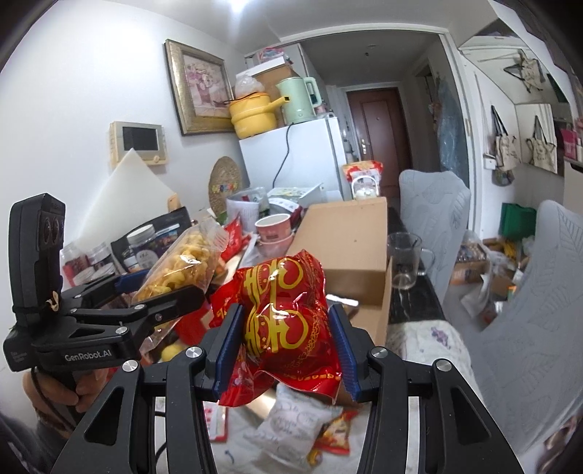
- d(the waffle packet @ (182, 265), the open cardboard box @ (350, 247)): 38cm
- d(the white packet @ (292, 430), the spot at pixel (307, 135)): 105cm
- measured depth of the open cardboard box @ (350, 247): 46cm
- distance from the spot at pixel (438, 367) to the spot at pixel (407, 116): 389cm
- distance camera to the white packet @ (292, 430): 18cm
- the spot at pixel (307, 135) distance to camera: 94cm
